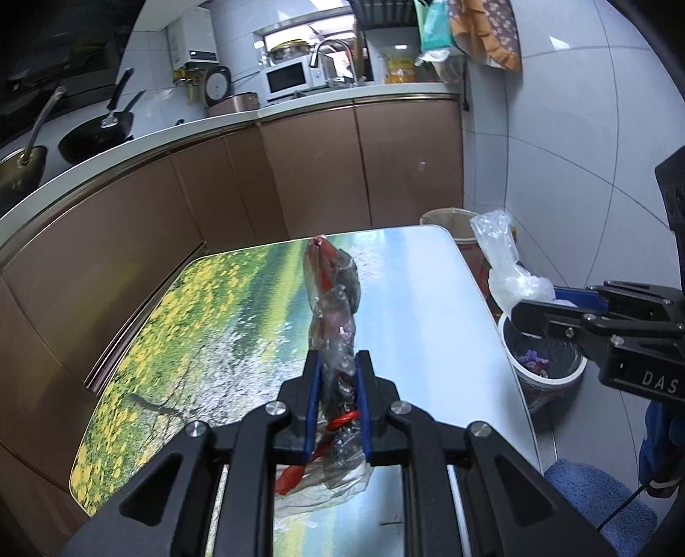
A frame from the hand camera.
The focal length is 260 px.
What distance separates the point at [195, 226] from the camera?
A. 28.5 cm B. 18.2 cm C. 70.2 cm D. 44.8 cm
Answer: C.
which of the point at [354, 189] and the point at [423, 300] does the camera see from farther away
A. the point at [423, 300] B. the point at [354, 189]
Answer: B.
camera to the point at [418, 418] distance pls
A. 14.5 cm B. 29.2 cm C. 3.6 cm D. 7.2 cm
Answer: D.
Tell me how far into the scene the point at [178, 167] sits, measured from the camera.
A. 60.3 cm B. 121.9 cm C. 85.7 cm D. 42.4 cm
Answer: A.
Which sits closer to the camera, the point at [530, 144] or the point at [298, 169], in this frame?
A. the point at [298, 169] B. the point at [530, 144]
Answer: B.
